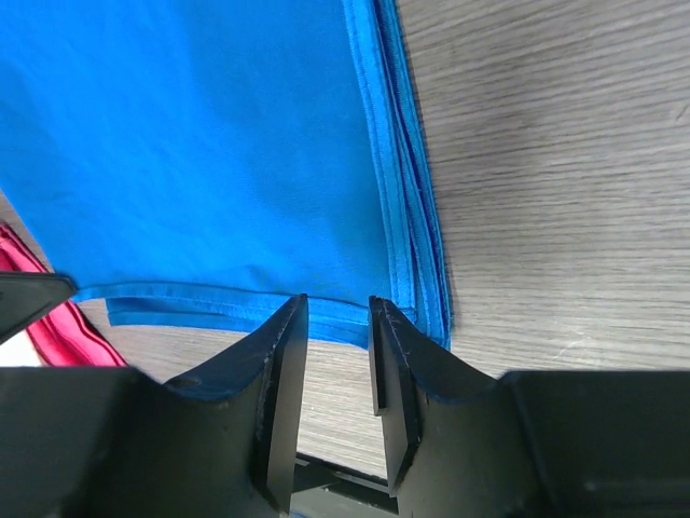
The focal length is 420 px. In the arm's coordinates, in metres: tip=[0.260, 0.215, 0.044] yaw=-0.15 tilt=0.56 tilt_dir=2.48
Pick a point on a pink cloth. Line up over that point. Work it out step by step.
Pink cloth: at (63, 339)
Spot straight below the gripper: (373, 269)
Gap right in the image ≈ -0.296 m
Gap up in the image ≈ -0.178 m
Image right, in the arm's axes = (cos(yaw), sin(yaw)) = (cos(-0.15), sin(-0.15)) = (0.989, -0.149)
Image up, in the arm's axes = (-sin(yaw), cos(yaw)) = (0.149, 0.989)
Move = gap right · image right + gap up · image up = -0.296 · (0.989, -0.149) + (-0.178) · (0.149, 0.989) = (-0.319, -0.132) m
New position = tip + move = (0.260, 0.215) + (-0.319, -0.132) = (-0.059, 0.083) m
Length of the move = √((-0.319)² + (-0.132)²) = 0.345 m
Already lined up (within 0.02 m)? 0.345 ≥ 0.02, so no
